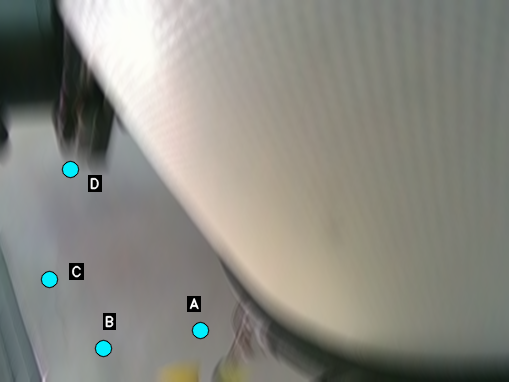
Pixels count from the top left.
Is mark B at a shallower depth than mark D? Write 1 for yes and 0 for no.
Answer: 1
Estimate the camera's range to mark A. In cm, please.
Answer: 23.9
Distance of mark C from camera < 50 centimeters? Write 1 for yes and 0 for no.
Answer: 1
